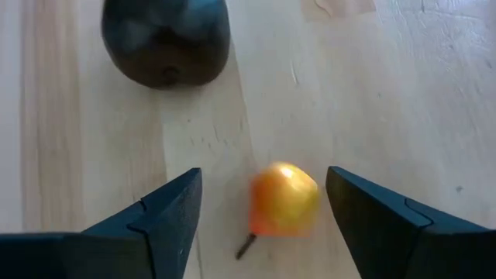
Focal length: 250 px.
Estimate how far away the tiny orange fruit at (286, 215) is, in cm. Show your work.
True span ≈ 3.1 cm
Endpoints: (250, 208), (314, 222)
Span in pixels = √((314 − 250)² + (222 − 208)²) = 66 px
Depth = focal length × true span ÷ span in pixels = 250 × 3.1 ÷ 66 = 11.7 cm
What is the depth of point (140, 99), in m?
0.139
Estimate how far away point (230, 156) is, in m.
0.131
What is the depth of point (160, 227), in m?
0.065
